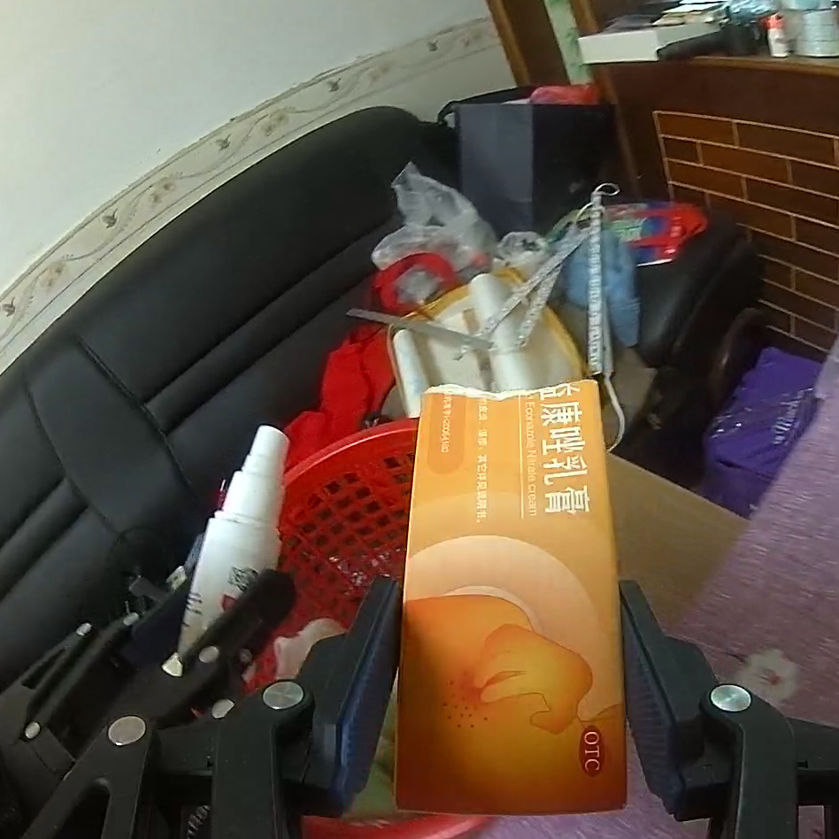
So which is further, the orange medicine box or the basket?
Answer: basket
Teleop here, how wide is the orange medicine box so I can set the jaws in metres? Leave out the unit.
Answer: 0.043
